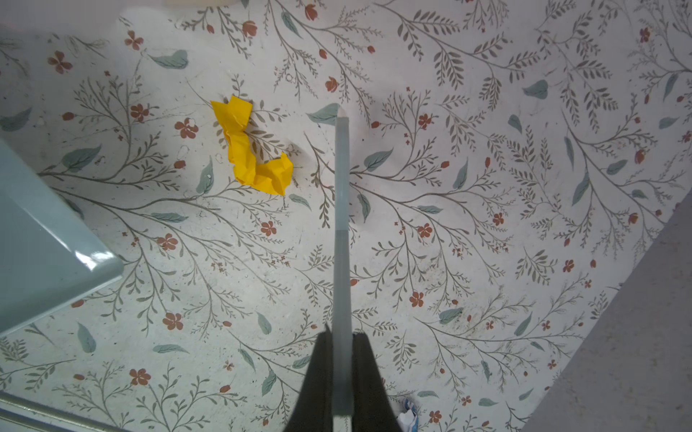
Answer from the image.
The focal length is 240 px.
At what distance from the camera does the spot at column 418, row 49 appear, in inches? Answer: 9 in
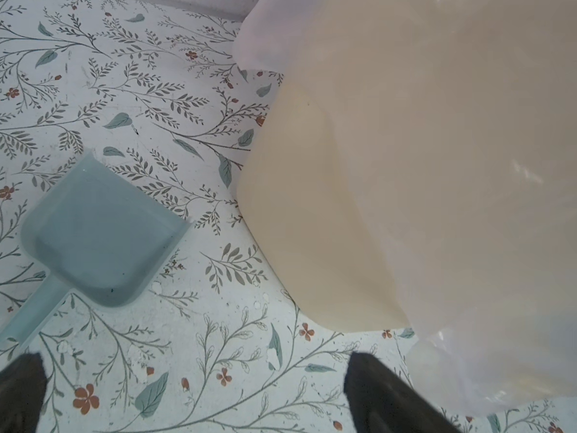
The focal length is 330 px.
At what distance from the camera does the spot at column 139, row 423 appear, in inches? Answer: 9 in
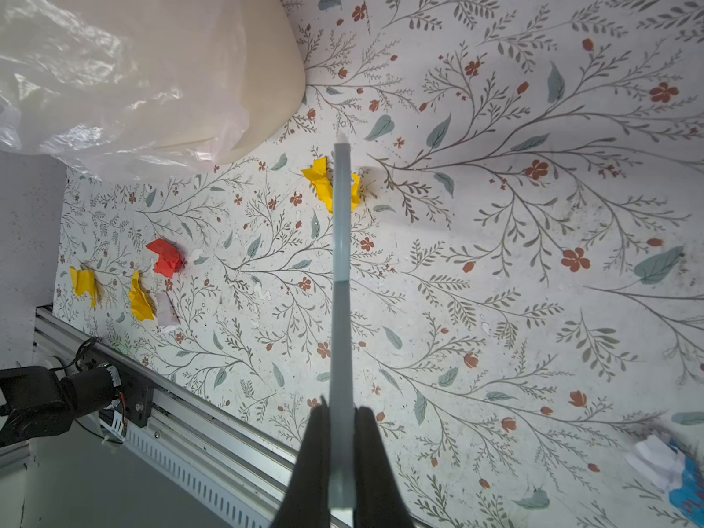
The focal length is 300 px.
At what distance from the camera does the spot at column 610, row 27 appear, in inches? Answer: 9 in
